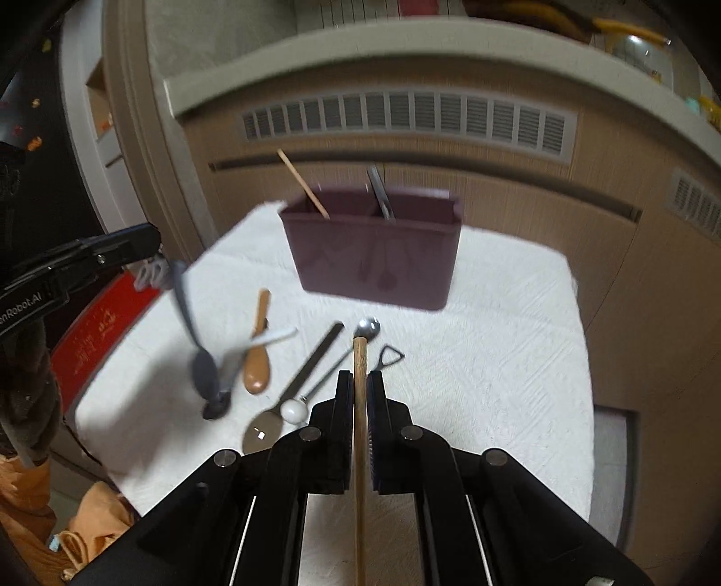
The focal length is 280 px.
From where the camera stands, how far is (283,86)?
0.357 meters

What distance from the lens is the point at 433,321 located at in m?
0.290

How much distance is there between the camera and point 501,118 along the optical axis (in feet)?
0.912

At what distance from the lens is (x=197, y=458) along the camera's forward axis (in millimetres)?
196

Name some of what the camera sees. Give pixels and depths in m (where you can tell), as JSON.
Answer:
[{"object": "wooden stick", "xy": [359, 450]}, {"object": "metal spoon", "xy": [367, 328], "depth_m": 0.287}, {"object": "dark-handled spoon", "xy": [297, 383], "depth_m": 0.250}, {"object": "red box", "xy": [90, 333]}, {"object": "grey-blue spoon", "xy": [198, 355]}, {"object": "wooden spoon", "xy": [257, 360], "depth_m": 0.265}]

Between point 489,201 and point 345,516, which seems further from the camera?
point 489,201

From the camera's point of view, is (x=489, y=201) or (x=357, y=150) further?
(x=357, y=150)

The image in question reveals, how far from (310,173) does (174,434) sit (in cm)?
47.0

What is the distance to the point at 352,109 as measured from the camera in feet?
1.164

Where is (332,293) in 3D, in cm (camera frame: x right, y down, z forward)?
(-3.1, -1.5, 33.0)

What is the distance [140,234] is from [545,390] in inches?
13.23

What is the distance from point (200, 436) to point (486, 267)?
0.391 meters

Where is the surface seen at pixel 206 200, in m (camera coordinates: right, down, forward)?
(-0.414, -0.287, 0.633)

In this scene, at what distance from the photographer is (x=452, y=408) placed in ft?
0.718

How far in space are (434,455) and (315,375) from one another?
0.202 meters

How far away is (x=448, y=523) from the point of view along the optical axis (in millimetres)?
43

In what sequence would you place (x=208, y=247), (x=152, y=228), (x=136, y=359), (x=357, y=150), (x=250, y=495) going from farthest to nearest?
(x=208, y=247) → (x=357, y=150) → (x=136, y=359) → (x=152, y=228) → (x=250, y=495)

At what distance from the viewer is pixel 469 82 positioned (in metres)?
0.261
